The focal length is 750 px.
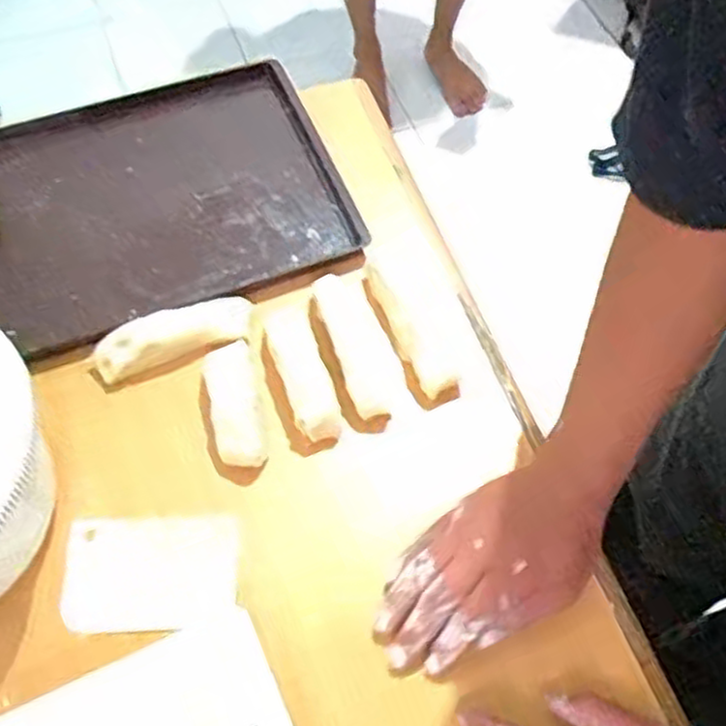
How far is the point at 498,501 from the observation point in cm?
48.4

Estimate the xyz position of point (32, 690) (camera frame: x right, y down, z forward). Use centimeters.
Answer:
(-20.0, 19.8, 45.5)

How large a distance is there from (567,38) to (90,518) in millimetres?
2022

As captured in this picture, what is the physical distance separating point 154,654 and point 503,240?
1.620 meters

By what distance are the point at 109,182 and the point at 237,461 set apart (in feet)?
0.954

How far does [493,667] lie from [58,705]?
0.885 ft

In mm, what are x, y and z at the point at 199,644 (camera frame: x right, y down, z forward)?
(-103, 178, 476)

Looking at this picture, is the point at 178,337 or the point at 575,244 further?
the point at 575,244

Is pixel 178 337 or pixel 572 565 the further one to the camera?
pixel 178 337

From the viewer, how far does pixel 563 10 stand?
209.3 centimetres

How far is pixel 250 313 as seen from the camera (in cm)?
60.1

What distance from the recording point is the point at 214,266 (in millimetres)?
629

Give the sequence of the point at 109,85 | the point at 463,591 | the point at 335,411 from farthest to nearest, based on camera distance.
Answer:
the point at 109,85 → the point at 335,411 → the point at 463,591

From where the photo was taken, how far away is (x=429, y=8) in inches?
71.10

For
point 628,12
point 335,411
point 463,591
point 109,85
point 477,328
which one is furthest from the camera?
point 109,85

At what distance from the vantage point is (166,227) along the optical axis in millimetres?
644

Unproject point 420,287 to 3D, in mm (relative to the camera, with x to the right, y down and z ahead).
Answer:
(48, -63, 622)

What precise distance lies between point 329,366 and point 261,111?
0.287m

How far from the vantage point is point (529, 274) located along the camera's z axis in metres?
1.991

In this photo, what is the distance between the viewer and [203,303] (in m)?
0.591

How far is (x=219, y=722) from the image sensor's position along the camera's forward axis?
45.1cm

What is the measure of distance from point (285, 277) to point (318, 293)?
3.1 centimetres

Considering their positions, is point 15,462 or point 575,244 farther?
point 575,244
